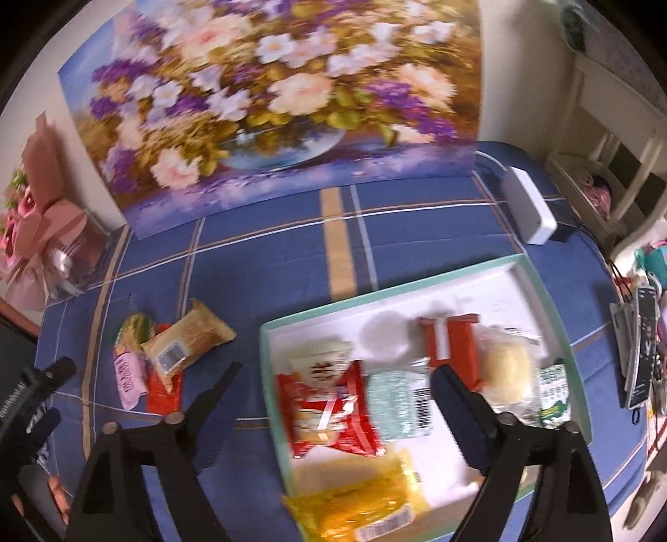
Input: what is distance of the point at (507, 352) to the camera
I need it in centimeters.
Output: 17.7
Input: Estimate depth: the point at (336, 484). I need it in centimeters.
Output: 18.3
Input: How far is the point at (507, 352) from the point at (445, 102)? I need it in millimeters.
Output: 309
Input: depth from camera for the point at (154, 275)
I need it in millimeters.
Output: 324
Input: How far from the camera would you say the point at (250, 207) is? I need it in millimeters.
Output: 356
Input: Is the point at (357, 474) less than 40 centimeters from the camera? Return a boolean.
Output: True
